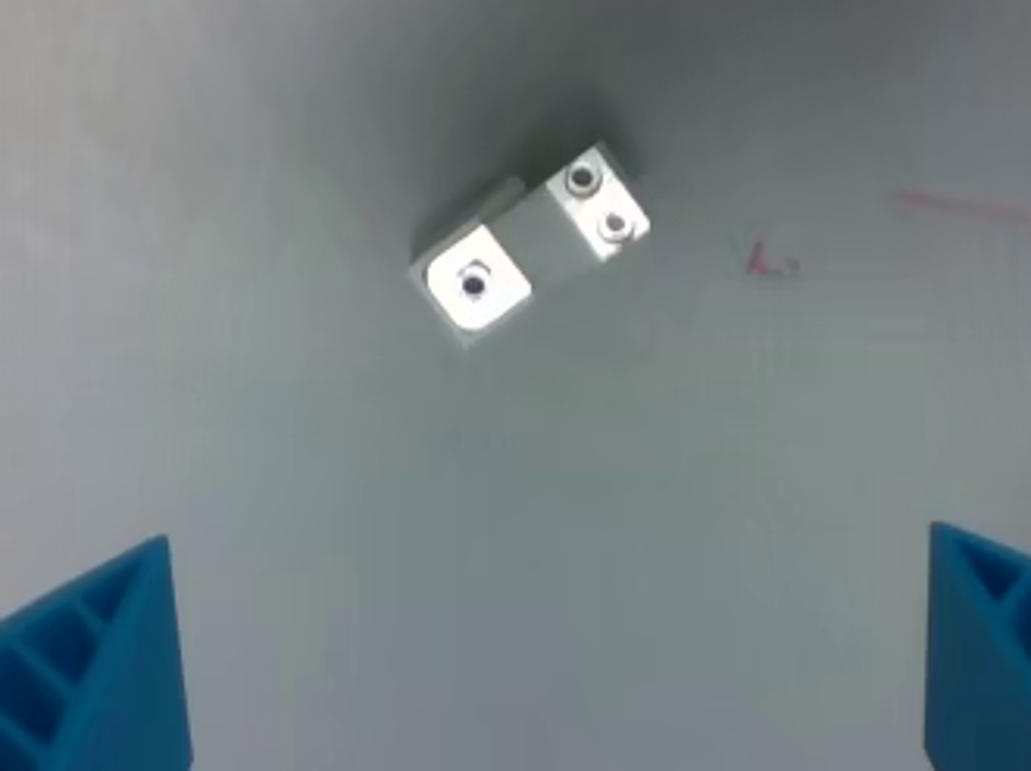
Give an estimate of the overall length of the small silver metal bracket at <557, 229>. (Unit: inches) 2.0 inches
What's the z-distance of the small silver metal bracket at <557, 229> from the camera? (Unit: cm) 40.5 centimeters
